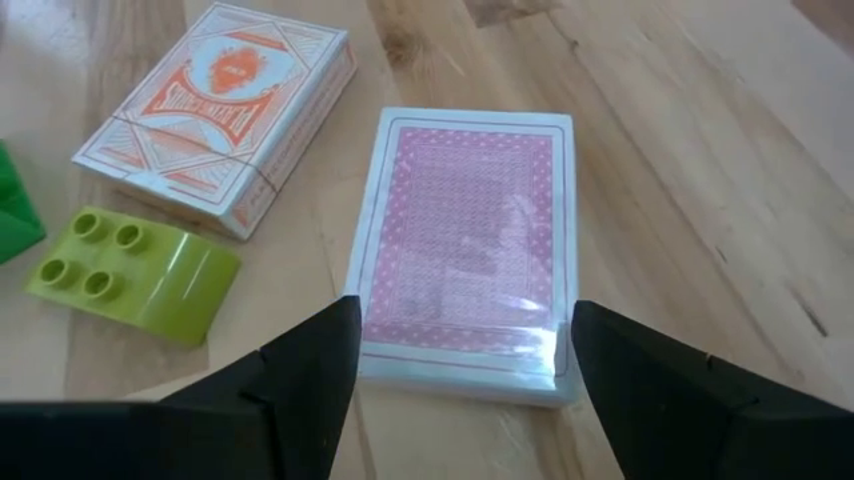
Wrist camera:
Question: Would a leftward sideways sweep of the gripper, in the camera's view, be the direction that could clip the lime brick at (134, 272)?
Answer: Yes.

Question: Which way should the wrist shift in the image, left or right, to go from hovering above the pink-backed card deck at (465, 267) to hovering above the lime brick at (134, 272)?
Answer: Left.

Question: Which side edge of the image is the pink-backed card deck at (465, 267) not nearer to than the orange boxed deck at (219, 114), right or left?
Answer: Left.

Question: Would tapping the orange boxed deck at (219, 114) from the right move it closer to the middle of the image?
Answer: No.

